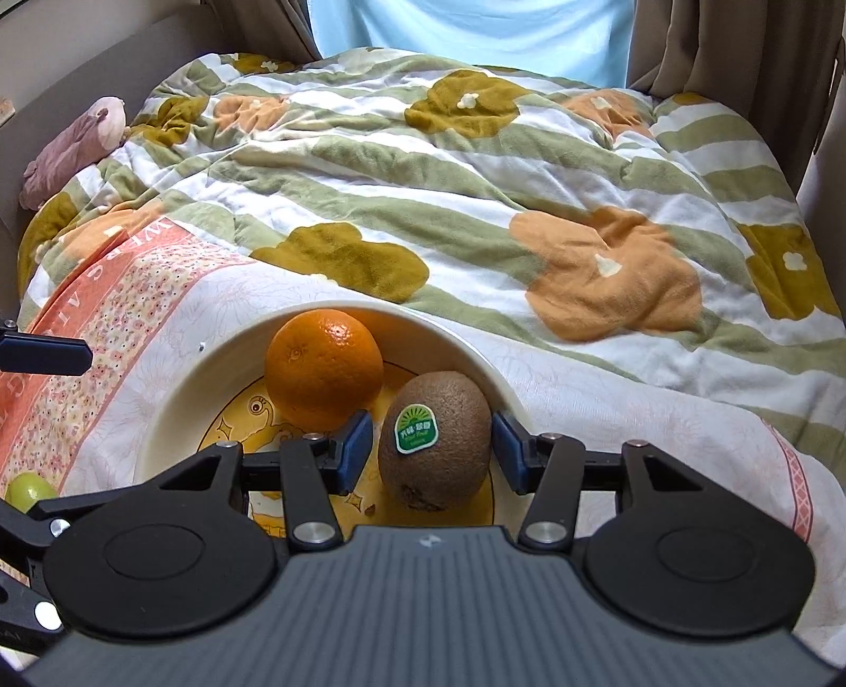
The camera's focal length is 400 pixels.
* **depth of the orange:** 0.17 m
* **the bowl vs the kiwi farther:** the bowl
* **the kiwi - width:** 0.04 m
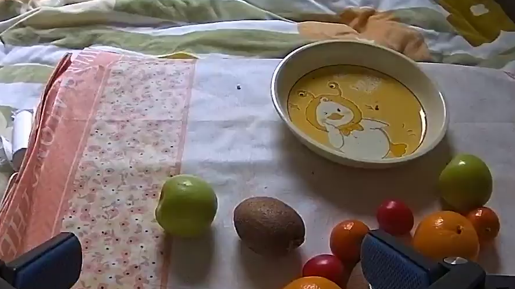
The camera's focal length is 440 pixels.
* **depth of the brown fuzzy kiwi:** 0.34 m
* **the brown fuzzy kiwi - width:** 0.06 m
